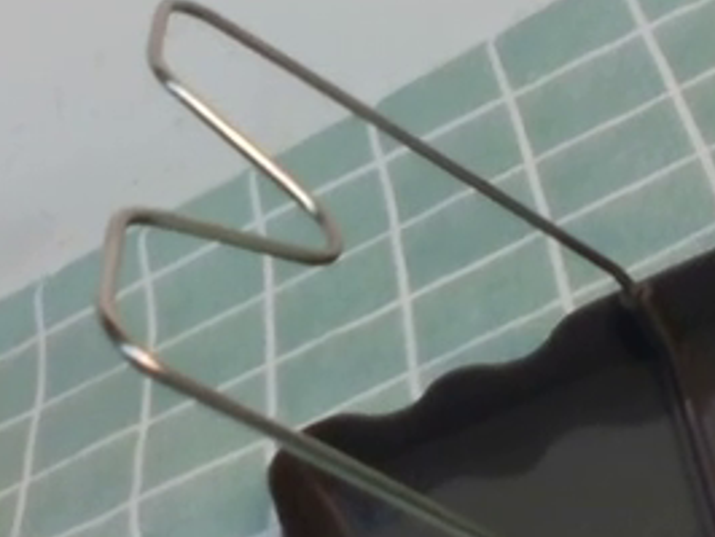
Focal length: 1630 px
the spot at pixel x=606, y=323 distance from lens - 438mm.
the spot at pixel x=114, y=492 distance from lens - 517mm.
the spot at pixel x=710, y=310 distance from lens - 436mm.
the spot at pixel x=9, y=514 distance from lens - 539mm.
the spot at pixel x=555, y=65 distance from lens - 584mm.
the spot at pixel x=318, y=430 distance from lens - 464mm.
